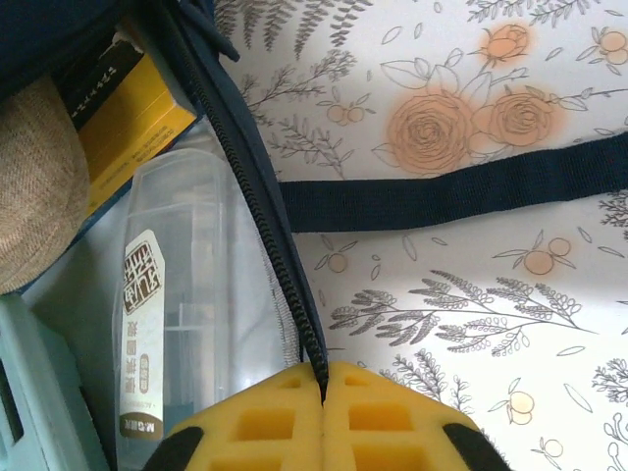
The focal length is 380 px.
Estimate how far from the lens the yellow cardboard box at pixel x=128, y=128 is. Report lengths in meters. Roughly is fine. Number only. 0.17
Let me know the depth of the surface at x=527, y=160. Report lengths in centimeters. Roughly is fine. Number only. 17
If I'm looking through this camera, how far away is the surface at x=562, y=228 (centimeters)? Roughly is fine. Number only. 17
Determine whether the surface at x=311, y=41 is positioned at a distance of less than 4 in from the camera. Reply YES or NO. NO
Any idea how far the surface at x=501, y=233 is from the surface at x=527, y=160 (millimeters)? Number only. 35
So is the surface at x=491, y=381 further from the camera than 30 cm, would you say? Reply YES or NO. NO
